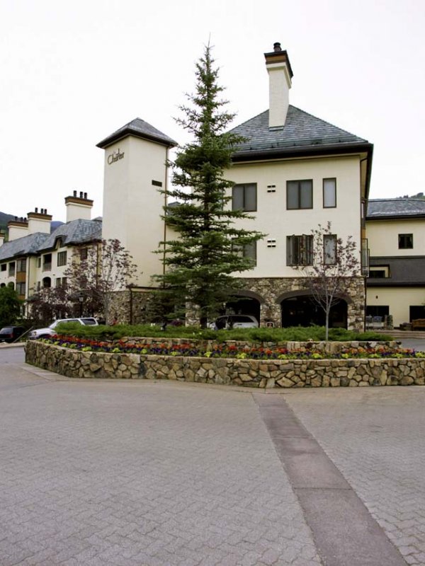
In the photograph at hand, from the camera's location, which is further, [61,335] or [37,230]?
[37,230]

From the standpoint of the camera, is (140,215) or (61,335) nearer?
(61,335)

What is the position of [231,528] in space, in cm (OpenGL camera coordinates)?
(15, -198, -385)

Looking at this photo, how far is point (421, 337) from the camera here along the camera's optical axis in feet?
92.6

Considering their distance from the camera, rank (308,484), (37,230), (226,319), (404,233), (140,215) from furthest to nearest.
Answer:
(37,230) > (404,233) > (140,215) > (226,319) > (308,484)

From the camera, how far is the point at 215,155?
1631cm

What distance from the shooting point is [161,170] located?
1236 inches

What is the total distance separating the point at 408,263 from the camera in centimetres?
3559

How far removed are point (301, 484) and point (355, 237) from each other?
19964mm

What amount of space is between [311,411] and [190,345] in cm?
526

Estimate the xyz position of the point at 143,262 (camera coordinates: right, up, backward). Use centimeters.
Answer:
(-440, 133, -3045)

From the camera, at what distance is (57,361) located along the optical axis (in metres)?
14.4

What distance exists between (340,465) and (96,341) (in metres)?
10.2

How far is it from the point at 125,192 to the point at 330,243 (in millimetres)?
13232

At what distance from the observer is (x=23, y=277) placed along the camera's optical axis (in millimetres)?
52562

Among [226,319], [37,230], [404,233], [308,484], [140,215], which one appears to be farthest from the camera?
[37,230]

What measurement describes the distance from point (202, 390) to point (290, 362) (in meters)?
2.26

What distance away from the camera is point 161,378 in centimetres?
1270

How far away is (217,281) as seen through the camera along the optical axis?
16.1m

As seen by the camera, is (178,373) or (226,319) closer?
(178,373)

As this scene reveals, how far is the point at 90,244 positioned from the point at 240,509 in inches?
1504

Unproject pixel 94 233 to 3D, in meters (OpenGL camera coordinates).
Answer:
(-10.67, 4.45, -43.28)

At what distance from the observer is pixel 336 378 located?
38.8 ft
